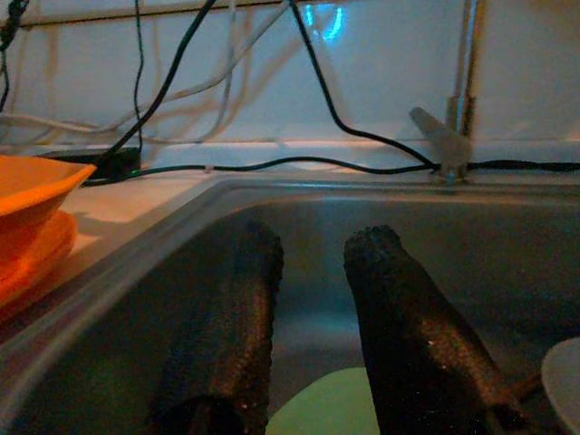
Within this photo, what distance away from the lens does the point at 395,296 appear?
0.232 feet

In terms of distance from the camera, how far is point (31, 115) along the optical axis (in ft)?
1.760

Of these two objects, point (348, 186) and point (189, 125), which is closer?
point (348, 186)

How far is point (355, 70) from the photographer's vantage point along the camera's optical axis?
426mm

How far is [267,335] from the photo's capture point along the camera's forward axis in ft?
0.218

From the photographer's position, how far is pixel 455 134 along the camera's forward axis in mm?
348

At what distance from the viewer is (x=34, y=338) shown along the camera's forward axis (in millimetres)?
166

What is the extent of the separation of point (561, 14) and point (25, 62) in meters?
0.669

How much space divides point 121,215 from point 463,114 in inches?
13.93

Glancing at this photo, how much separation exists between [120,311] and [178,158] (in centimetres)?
32.3

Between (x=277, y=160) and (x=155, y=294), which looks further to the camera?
(x=277, y=160)

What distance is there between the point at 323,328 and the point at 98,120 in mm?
423

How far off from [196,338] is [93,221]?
30.9 centimetres

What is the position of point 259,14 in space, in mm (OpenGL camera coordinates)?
(-35, 232, -414)

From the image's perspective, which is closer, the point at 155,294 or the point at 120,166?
the point at 155,294

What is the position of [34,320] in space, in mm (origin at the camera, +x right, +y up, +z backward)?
(-128, -53, -179)

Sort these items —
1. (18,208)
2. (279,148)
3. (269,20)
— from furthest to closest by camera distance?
1. (279,148)
2. (269,20)
3. (18,208)

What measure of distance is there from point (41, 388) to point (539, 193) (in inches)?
16.15

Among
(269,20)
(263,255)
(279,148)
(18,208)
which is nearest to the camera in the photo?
(263,255)

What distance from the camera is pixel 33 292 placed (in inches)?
8.26

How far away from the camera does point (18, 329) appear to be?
173 millimetres

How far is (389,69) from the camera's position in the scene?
418 mm

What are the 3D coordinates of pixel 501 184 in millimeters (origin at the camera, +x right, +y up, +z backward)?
(218, 31, -369)
